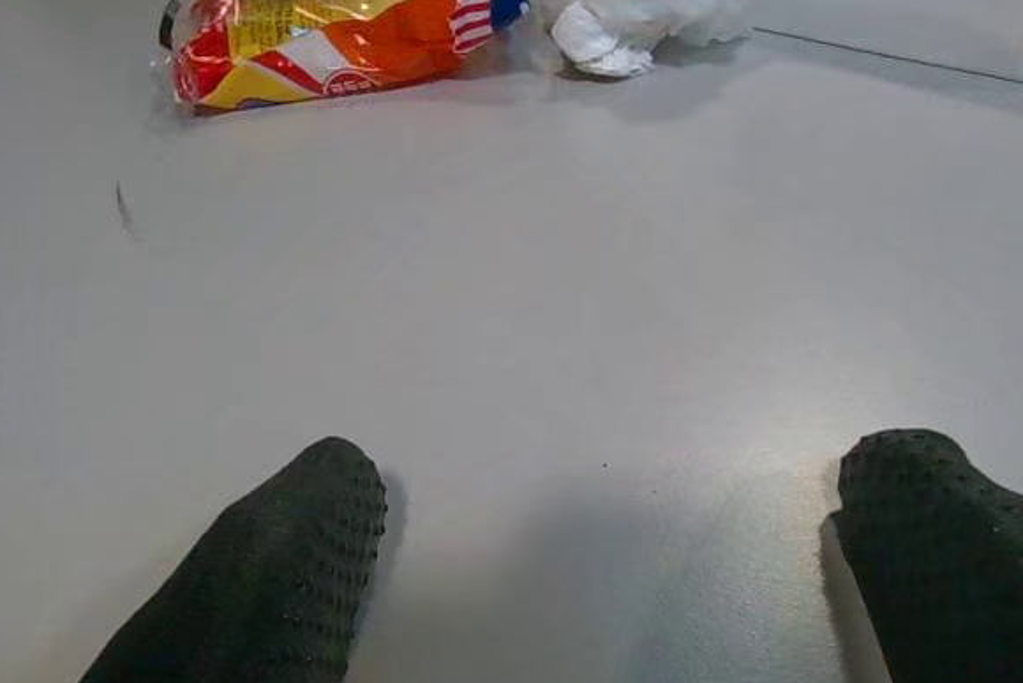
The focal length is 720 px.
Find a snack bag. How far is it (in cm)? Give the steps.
Location: (314, 43)
Endpoints: (168, 54), (470, 54)
Size in the image = 470 - 168 = 302 px
Actual size ~ 9.4 cm
Depth = focal length * actual size / size in the image = 720 * 9.4 / 302 = 22.4 cm
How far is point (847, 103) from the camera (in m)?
0.19
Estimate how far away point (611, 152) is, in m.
0.18
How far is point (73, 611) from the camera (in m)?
0.10
